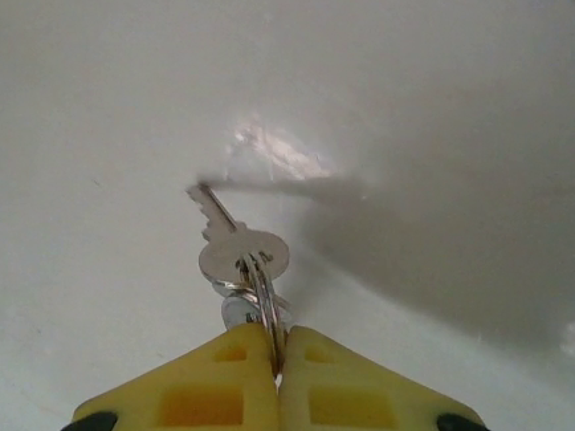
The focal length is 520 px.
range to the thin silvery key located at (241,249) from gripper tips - 2 centimetres
